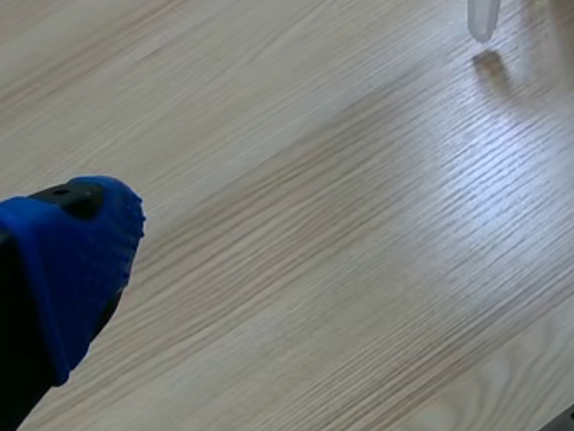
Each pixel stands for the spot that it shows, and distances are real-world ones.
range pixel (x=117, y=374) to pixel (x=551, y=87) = 0.275 metres
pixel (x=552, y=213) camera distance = 0.316 metres
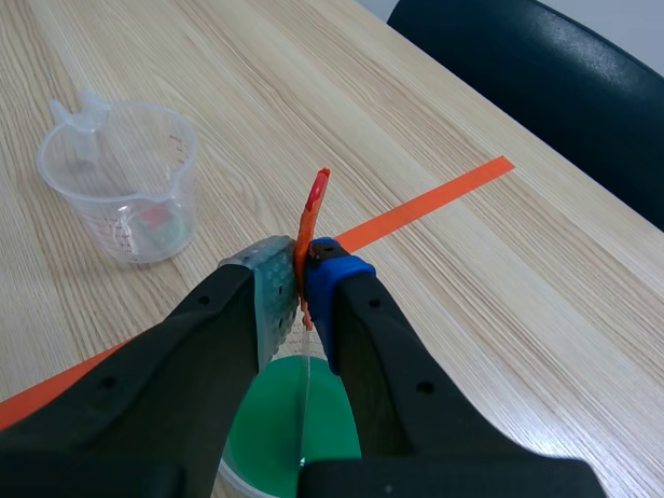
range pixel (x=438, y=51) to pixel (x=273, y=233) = 0.368 metres
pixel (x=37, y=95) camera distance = 0.415 metres
